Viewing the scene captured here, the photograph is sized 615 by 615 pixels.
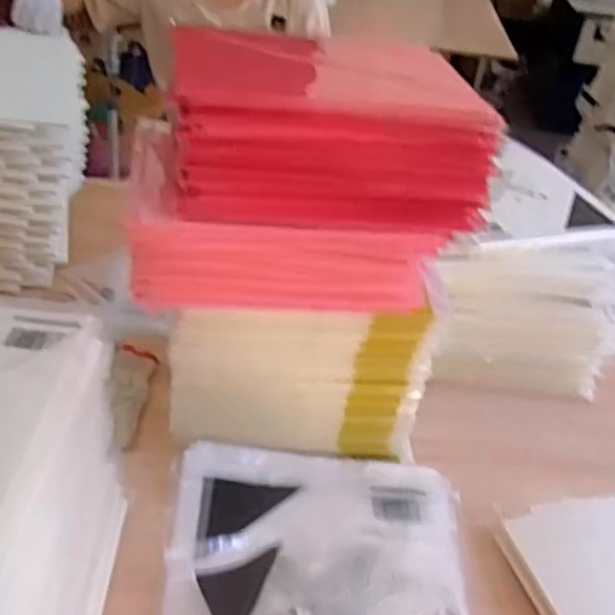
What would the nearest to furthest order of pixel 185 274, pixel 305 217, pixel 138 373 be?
pixel 305 217, pixel 185 274, pixel 138 373

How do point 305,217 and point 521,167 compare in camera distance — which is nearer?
point 305,217

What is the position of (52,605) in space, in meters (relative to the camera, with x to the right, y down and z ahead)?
(-0.198, 0.232, 0.562)

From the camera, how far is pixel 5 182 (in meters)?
1.073

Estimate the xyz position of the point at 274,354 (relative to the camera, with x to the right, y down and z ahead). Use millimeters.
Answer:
(-38, 54, 838)

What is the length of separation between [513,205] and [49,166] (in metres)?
0.711

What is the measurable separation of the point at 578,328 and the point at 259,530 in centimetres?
56.7

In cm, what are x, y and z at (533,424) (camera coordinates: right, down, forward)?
(33.5, 17.3, 108.5)

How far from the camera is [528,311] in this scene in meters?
1.086

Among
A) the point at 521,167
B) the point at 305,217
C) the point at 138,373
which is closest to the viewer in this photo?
the point at 305,217

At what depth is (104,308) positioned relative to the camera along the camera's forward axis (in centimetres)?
108.9

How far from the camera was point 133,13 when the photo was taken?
5.122ft

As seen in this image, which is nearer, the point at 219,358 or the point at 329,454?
the point at 219,358

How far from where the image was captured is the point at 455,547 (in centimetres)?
82.9

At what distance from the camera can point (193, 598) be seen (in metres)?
0.743

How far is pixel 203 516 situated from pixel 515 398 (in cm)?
51.2

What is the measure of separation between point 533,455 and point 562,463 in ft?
0.137

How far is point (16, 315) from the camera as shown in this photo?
2.126 ft

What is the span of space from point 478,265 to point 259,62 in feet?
1.706

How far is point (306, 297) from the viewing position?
80.2 centimetres

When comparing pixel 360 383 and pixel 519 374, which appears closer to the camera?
pixel 360 383

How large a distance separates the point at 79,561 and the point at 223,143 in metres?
0.387

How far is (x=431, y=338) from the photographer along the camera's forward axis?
0.822 meters
